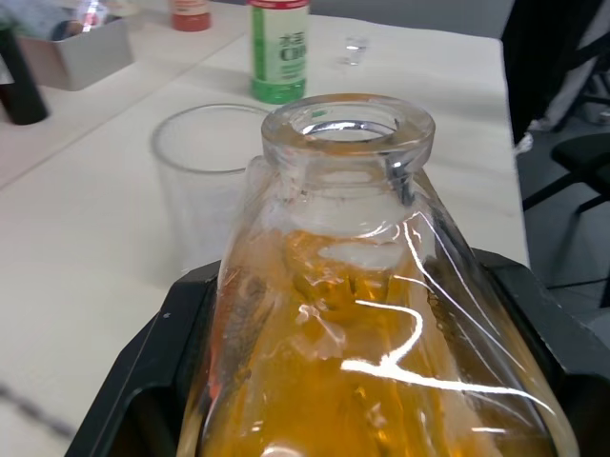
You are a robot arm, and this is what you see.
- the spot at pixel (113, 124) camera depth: 374mm
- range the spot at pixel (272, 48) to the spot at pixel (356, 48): 219mm
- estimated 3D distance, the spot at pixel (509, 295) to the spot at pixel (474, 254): 12mm
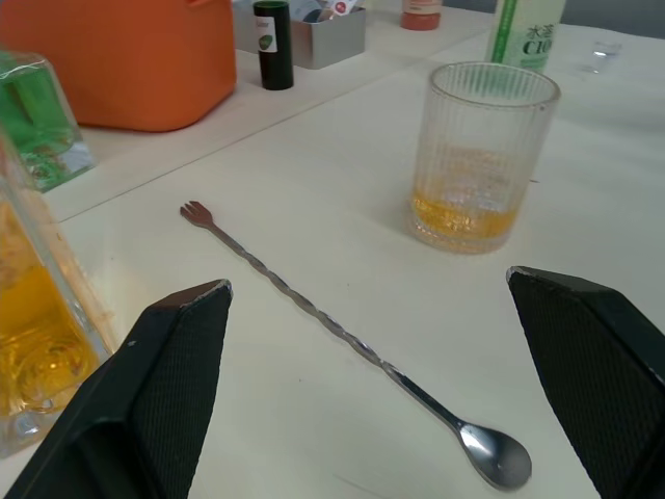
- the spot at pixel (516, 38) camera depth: 401mm
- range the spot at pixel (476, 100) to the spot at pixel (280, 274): 158mm
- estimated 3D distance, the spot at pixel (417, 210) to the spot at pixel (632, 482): 206mm
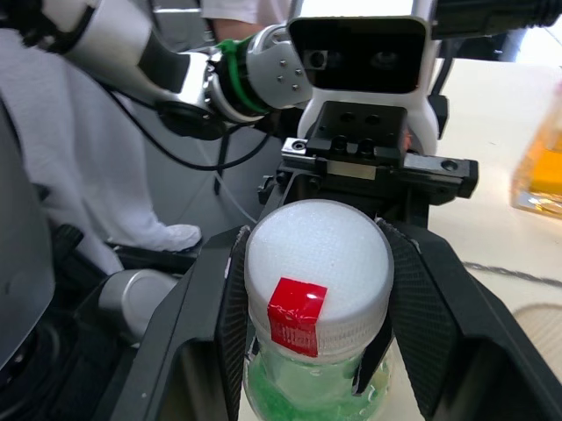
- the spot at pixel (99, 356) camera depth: 385mm
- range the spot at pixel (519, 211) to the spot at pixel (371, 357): 322mm
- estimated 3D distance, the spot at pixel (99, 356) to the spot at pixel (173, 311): 399mm
